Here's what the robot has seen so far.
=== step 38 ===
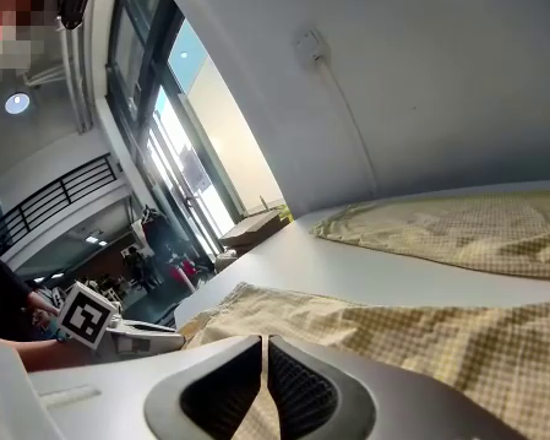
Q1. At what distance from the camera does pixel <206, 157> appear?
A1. about 158.2cm

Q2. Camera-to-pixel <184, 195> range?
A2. about 229.0cm

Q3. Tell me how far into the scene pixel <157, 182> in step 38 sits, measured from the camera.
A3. about 279.7cm

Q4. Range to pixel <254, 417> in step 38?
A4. about 10.6cm

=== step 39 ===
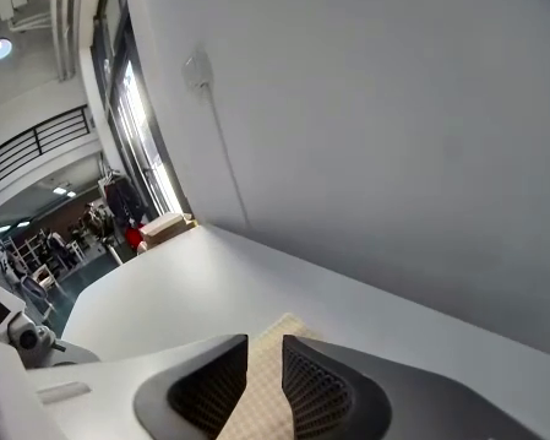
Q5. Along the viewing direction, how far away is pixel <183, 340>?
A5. about 23.0cm

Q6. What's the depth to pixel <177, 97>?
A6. about 56.2cm

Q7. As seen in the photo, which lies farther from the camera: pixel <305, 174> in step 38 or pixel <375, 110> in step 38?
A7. pixel <305, 174> in step 38

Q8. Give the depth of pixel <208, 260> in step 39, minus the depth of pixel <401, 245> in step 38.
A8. 21.3cm

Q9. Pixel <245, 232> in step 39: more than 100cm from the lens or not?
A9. no

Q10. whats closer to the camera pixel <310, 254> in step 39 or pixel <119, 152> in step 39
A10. pixel <310, 254> in step 39

